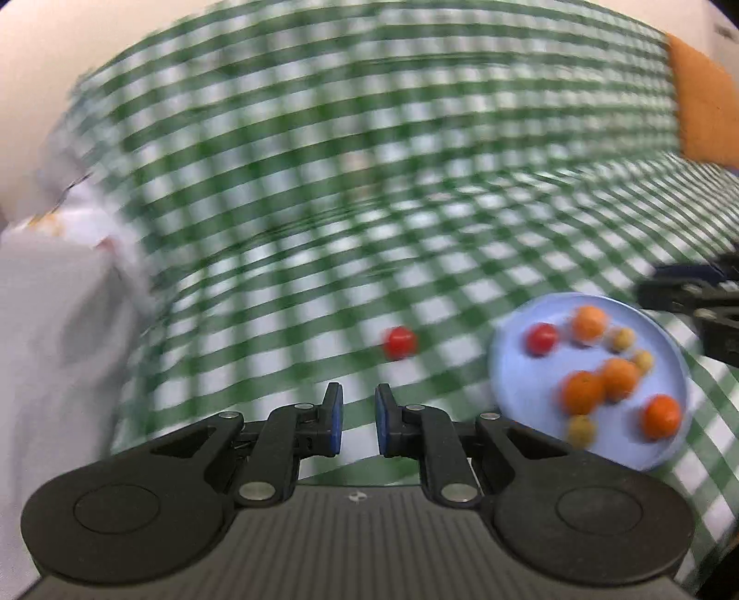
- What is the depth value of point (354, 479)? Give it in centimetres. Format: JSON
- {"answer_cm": 23.9}
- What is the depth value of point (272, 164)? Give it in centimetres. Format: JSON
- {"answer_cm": 47.6}
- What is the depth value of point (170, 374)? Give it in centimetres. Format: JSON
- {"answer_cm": 34.4}
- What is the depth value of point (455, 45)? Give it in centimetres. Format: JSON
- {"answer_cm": 45.1}
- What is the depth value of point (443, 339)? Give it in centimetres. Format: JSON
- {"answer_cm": 33.7}
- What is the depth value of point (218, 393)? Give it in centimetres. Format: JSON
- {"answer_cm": 31.7}
